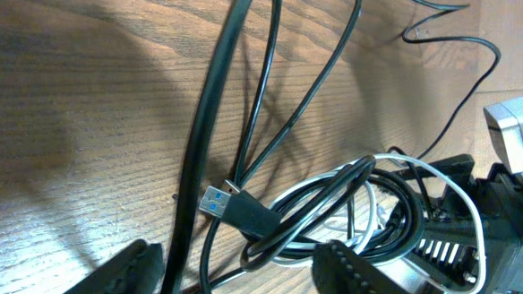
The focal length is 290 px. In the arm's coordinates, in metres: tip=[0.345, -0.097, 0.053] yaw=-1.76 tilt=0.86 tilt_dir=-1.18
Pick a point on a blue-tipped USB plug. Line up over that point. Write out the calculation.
Blue-tipped USB plug: at (217, 203)
Spot straight below the gripper: (144, 219)
Offset right in the image ≈ 0.013 m
Offset up in the image ≈ 0.012 m
Image right, in the arm's axes = (cos(yaw), sin(yaw)) = (cos(-1.76), sin(-1.76)) = (-0.188, -0.982)
Image up, in the arm's axes = (-sin(yaw), cos(yaw)) = (0.982, -0.188)
Move = offset right × image right + offset up × image up = 0.013 × (-0.188, -0.982) + 0.012 × (0.982, -0.188) = (0.009, -0.015) m
Target = tip + move = (0.345, -0.097) + (0.009, -0.015) = (0.354, -0.112) m
Distance to move = √(0.009² + (-0.015)²) = 0.017 m
Lined up before the move (within 0.02 m)? 0.017 < 0.02, so yes
